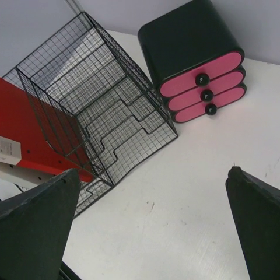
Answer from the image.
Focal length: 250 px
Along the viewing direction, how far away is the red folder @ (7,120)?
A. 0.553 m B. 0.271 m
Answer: A.
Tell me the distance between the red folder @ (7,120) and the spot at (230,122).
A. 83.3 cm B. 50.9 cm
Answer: B.
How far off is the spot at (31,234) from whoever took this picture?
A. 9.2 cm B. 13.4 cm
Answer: A.
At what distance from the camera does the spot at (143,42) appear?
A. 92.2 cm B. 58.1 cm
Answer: B.
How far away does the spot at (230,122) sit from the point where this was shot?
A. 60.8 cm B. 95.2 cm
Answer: A.
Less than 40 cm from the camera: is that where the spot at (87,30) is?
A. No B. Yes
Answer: A.
